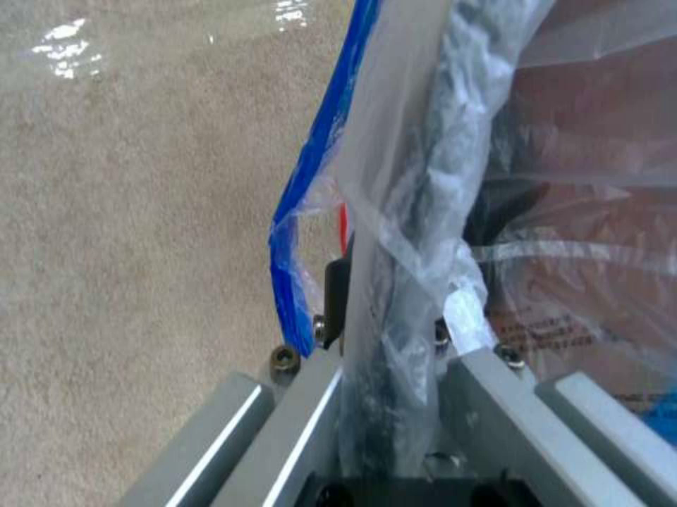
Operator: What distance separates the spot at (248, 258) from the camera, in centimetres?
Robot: 41.8 centimetres.
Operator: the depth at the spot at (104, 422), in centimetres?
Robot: 38.1 centimetres.
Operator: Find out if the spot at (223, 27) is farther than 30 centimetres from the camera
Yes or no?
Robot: Yes.
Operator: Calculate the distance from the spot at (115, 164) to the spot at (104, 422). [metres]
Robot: 0.216 metres.
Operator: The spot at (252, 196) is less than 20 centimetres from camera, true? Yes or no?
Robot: No.
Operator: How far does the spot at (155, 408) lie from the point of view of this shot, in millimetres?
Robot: 394 millimetres.
